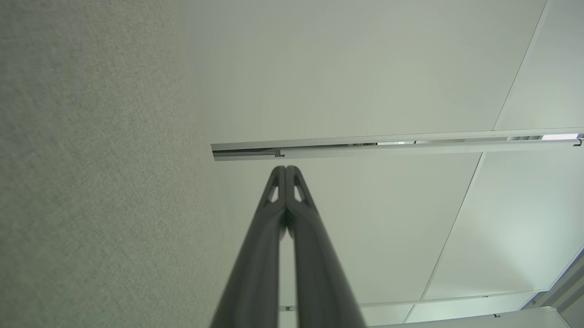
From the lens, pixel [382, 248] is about 1059 mm away.
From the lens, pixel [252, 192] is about 898 mm away.
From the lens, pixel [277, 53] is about 636 mm away.
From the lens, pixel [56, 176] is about 134 mm away.
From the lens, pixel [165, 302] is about 240 mm away.
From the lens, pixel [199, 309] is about 317 mm away.
